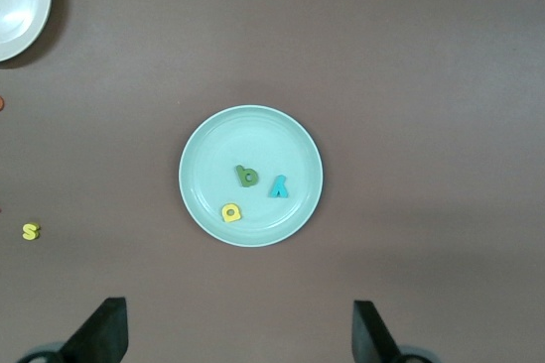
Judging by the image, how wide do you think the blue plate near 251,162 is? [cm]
approx. 20 cm
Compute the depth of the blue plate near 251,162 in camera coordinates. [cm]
approx. 55 cm
